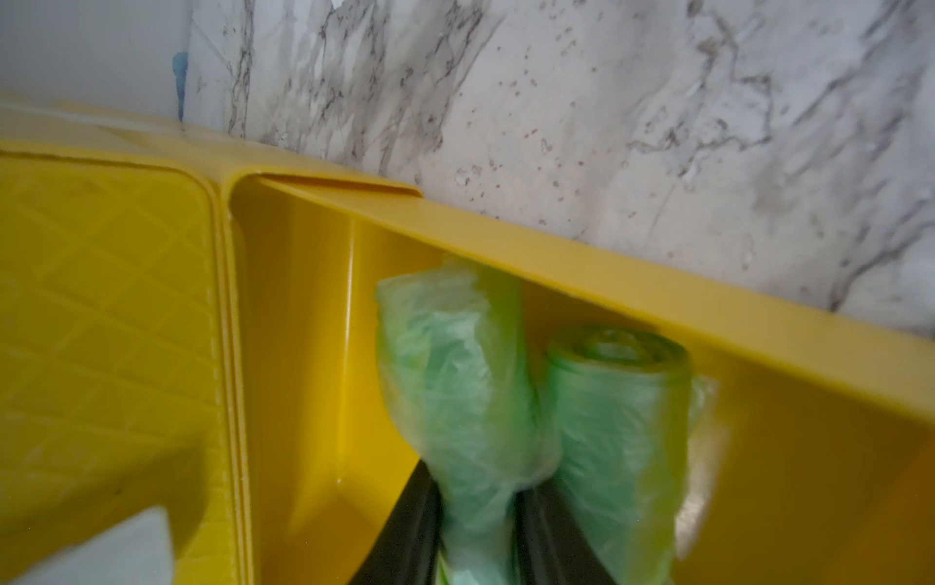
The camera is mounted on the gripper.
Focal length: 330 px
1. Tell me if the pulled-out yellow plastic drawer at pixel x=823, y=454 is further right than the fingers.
yes
